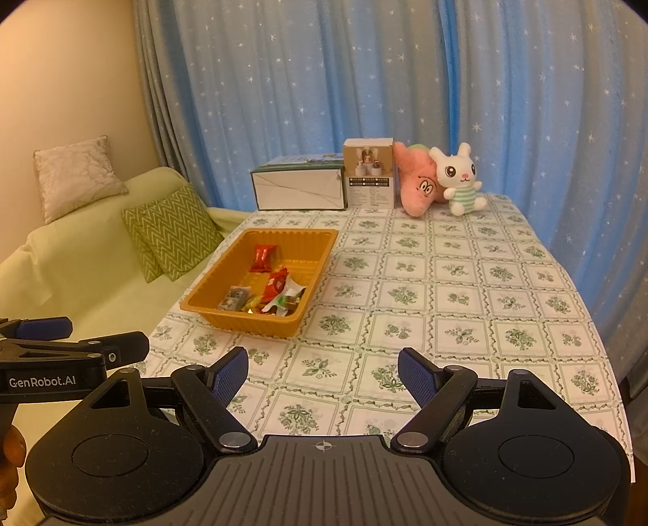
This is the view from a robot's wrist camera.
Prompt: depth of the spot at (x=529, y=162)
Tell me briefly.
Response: Approximately 30.5 inches.

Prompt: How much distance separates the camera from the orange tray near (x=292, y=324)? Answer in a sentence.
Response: The depth is 17.4 inches.

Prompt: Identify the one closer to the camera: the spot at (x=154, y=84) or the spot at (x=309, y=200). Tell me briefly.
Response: The spot at (x=309, y=200), by the look of it.

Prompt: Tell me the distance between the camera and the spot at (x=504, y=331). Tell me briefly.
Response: About 16.2 inches.

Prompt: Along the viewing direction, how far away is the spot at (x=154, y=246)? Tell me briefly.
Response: 48.8 inches from the camera.

